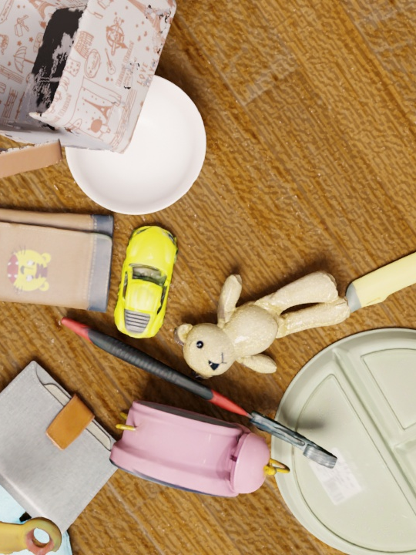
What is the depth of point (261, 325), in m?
0.605
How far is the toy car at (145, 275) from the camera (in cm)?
65.1
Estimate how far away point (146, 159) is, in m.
0.591
